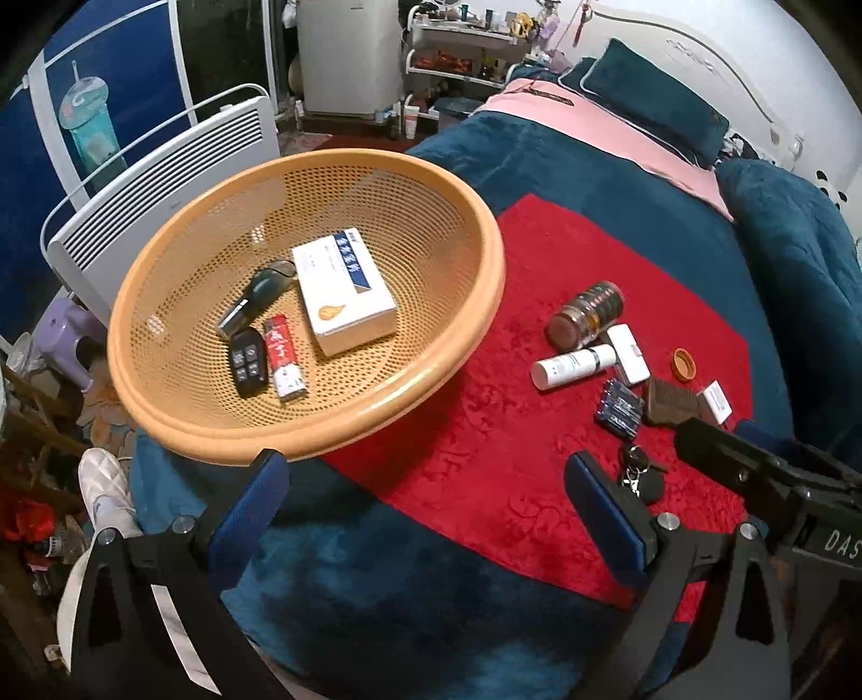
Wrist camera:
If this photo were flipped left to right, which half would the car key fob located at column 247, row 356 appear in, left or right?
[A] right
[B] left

[A] right

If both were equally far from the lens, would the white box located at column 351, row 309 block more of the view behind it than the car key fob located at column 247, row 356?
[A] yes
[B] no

[A] yes

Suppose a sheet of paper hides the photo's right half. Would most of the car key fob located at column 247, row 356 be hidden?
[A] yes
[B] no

[B] no

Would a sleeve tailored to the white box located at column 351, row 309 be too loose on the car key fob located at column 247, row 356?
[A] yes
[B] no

[A] yes

